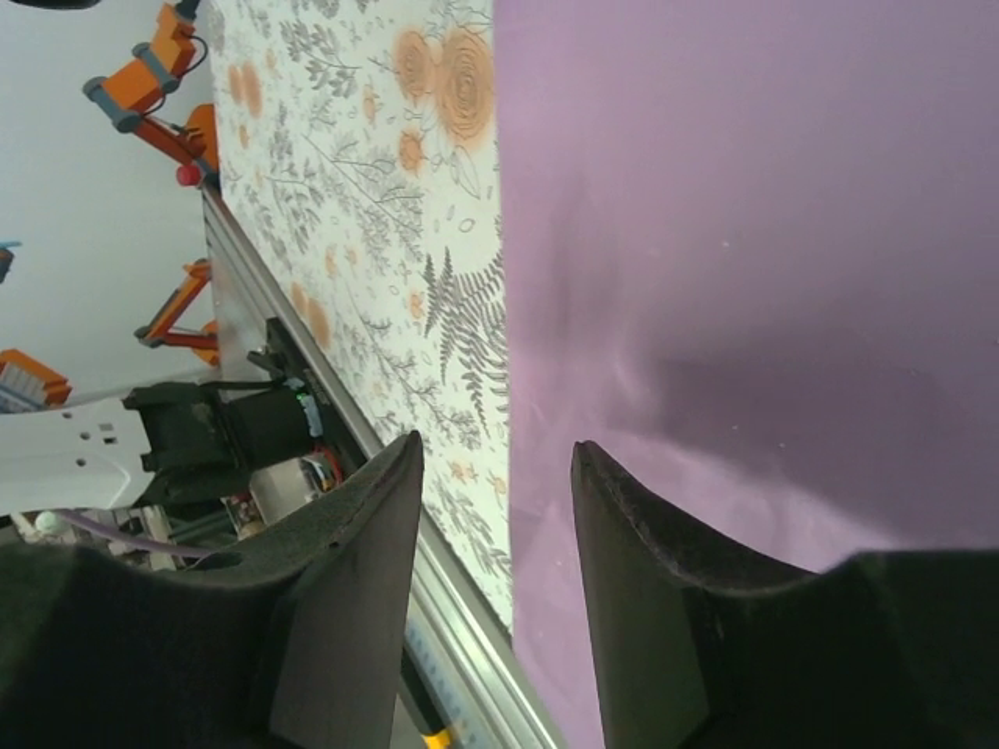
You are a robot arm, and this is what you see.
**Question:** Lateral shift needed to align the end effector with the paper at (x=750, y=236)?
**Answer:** Right by 70 millimeters

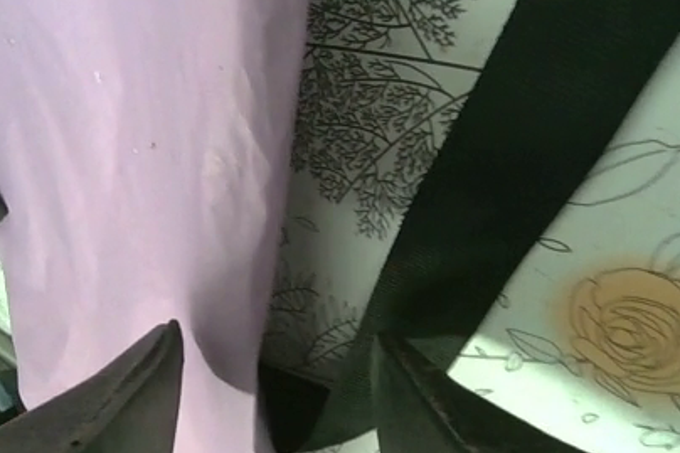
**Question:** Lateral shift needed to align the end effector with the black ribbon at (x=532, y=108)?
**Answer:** Right by 45 millimeters

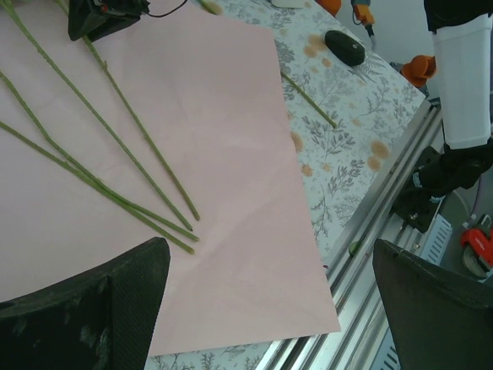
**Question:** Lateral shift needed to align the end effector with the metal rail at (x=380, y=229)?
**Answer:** Right by 177 millimeters

